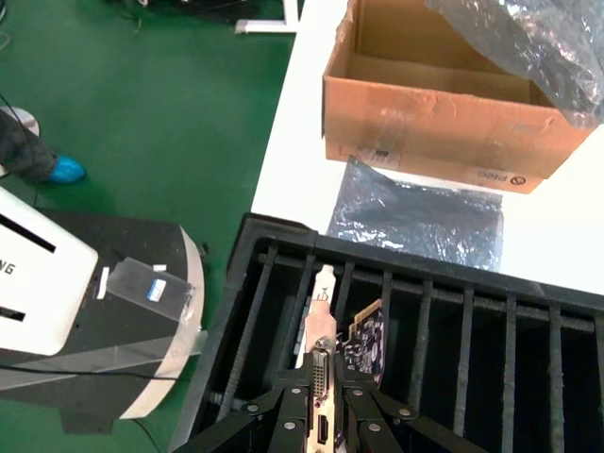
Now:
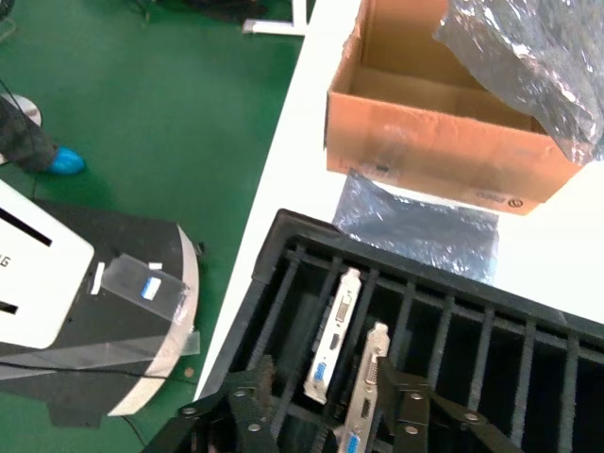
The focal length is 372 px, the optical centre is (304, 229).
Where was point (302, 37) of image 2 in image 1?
[294, 34]
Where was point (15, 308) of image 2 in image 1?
[22, 315]
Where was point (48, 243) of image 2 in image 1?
[52, 249]
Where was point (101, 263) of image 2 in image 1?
[106, 268]
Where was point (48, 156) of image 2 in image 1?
[48, 165]
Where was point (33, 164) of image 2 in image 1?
[34, 174]
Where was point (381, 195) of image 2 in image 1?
[382, 181]
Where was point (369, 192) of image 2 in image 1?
[370, 178]
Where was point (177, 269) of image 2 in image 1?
[182, 270]
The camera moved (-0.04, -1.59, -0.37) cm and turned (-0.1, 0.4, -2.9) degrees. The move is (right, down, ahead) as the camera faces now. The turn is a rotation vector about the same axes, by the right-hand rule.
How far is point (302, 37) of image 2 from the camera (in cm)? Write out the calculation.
In image 1: (294, 34)
Lens distortion: small
Corrected for the turn = (294, 34) rotated by (0.1, -0.4, 2.9) degrees = (301, 33)
Disparity in y = 33 − 37 = -4 px, too small to triangulate
Depth ≈ 175.3 cm
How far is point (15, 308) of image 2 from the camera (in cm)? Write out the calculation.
In image 1: (22, 315)
Lens distortion: small
Corrected for the turn = (22, 315) rotated by (0.1, -0.4, 2.9) degrees = (14, 300)
Disparity in y = 300 − 308 = -8 px, too small to triangulate
Depth ≈ 77.2 cm
